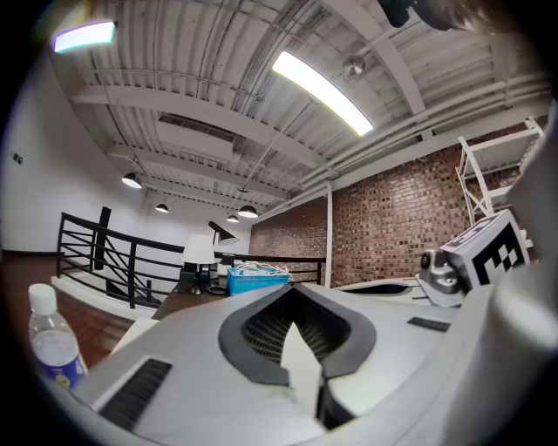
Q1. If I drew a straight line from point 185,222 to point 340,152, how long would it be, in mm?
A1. 5284 millimetres

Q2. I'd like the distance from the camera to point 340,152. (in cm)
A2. It's 215.1 centimetres away.

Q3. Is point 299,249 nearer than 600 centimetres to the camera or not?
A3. Yes.

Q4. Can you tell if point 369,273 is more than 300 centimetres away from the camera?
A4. No.

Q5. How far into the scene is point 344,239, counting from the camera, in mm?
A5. It's 2100 millimetres away.

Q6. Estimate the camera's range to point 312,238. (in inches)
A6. Roughly 108.1 inches.

